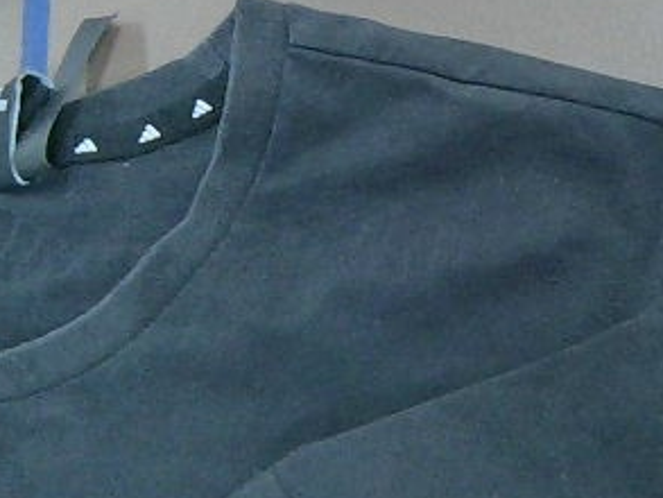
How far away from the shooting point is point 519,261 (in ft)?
0.92

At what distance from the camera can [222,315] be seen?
306 mm

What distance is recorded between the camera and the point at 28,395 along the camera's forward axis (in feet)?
1.06

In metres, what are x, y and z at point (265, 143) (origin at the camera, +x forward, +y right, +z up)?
(0.309, -0.019, 0.031)

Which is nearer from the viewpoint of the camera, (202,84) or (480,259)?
(480,259)

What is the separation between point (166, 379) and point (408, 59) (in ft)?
0.38

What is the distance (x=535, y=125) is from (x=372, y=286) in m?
0.06

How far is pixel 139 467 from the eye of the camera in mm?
308

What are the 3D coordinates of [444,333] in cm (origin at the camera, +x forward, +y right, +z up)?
(28.4, 3.1, -2.3)

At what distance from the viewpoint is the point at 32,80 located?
337 millimetres

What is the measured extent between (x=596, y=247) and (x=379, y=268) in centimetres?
6.1

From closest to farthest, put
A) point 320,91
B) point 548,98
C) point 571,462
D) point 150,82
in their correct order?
point 571,462, point 548,98, point 320,91, point 150,82

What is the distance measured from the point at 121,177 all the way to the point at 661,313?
16.7 centimetres

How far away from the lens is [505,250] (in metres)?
0.28

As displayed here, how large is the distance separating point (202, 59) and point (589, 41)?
0.384ft

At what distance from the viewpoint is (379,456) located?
0.28m

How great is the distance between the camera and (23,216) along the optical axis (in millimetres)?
339

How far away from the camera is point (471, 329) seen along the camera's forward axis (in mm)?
281

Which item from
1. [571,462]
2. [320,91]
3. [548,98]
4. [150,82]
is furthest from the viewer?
[150,82]

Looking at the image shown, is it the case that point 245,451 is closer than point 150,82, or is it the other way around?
point 245,451

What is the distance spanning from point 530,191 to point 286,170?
2.85 inches

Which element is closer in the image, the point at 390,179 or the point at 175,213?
the point at 390,179

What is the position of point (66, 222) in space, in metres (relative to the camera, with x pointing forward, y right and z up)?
(0.333, -0.081, 0.008)
